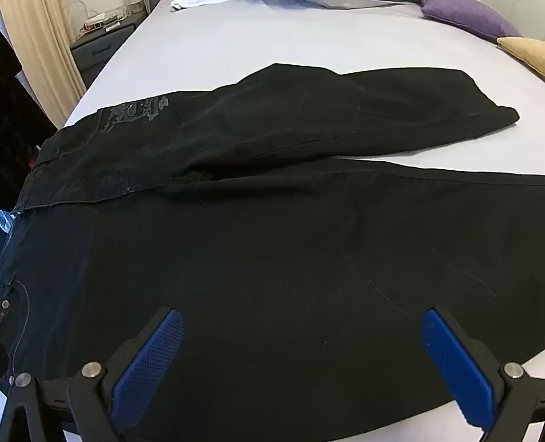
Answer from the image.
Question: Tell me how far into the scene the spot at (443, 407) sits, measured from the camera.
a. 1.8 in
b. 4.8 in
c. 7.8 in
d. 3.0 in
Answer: b

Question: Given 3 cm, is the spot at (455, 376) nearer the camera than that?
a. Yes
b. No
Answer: b

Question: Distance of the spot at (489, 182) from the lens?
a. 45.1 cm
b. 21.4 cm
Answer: b

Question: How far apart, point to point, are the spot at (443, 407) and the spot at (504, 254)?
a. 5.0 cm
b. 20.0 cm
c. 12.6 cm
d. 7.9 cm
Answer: c

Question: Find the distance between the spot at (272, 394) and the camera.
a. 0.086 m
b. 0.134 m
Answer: b

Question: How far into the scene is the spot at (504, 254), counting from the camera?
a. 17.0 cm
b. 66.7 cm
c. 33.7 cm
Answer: a

